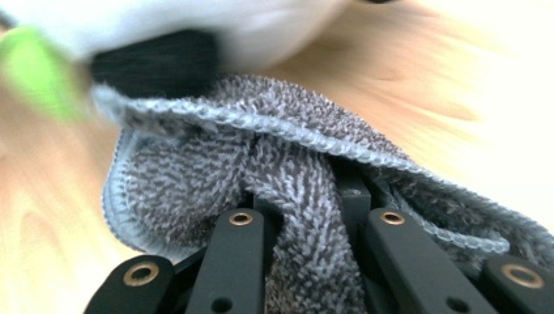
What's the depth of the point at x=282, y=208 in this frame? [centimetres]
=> 7.2 centimeters
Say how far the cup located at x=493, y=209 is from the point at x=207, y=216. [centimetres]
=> cup not found
